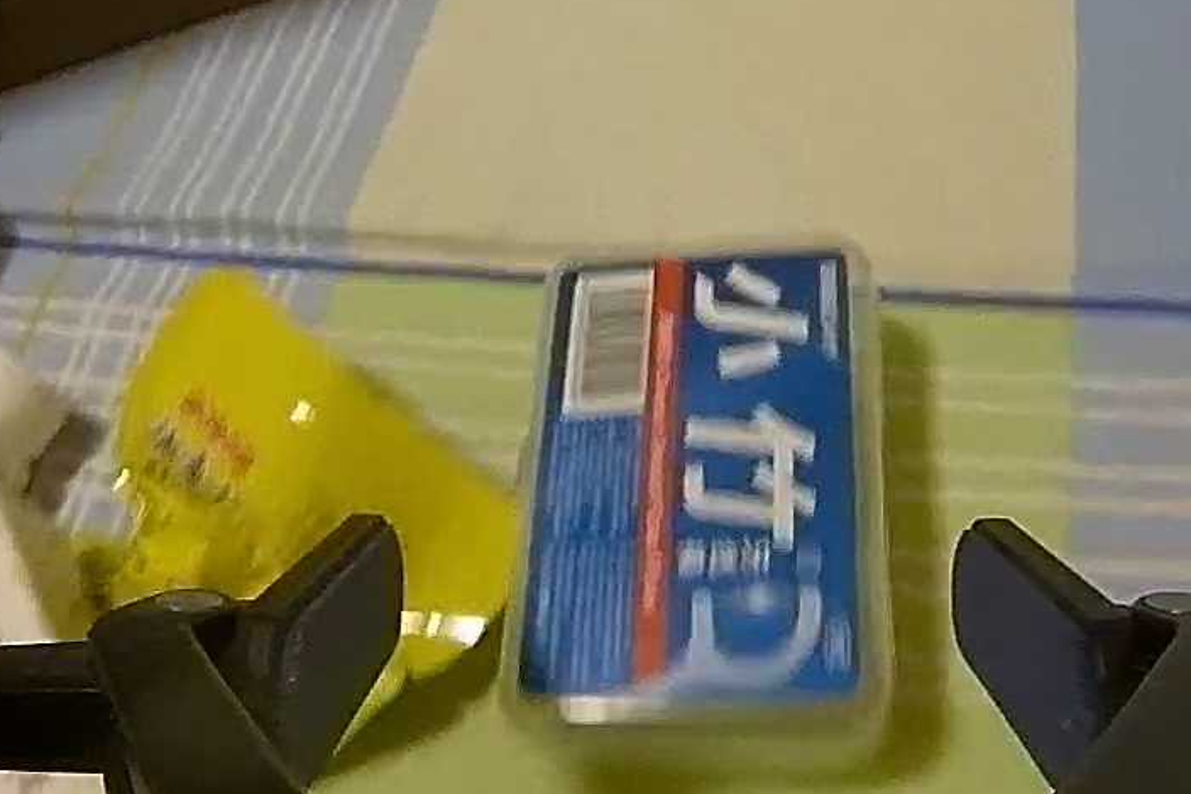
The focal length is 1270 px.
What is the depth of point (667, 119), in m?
0.264
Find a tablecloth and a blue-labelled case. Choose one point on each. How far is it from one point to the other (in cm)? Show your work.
Tablecloth: at (1186, 16), depth ≈ 25.9 cm
Blue-labelled case: at (704, 490), depth ≈ 18.3 cm
Gap across the image ≈ 13.7 cm
Depth gap = 25.9 - 18.3 = 7.6 cm
Straight-line distance = √(gap across the image² + depth gap²) = √(13.7² + 7.6²) = 15.7 cm
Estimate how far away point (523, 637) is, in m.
0.175
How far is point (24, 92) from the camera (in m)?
0.305
